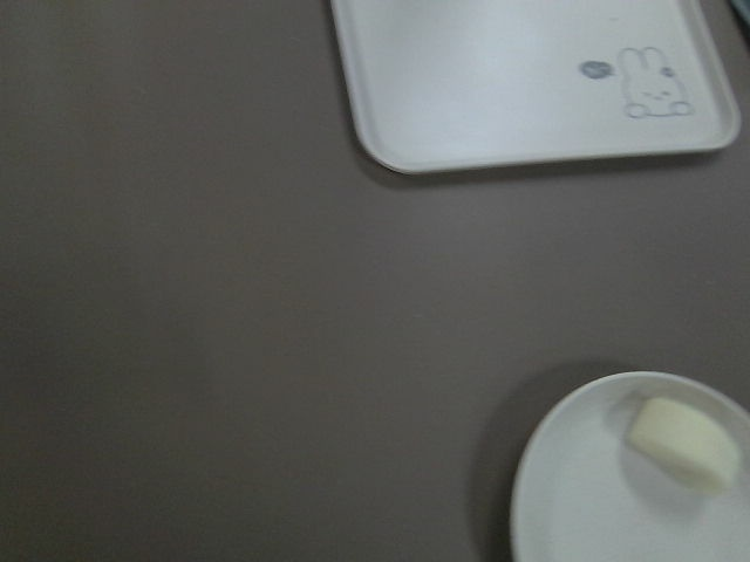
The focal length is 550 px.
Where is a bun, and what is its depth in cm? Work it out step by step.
Pixel: (687, 441)
Edge pixels: (639, 410), (736, 478)
Apparent size = sqrt((736 - 639)^2 + (478 - 410)^2) = 118 px
Physical size ≈ 7.1 cm
Depth = focal length * physical size / apparent size = 550 * 7.1 / 118 = 33.1 cm
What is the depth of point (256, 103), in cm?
37.9
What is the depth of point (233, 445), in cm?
32.0
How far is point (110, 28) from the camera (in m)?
0.37
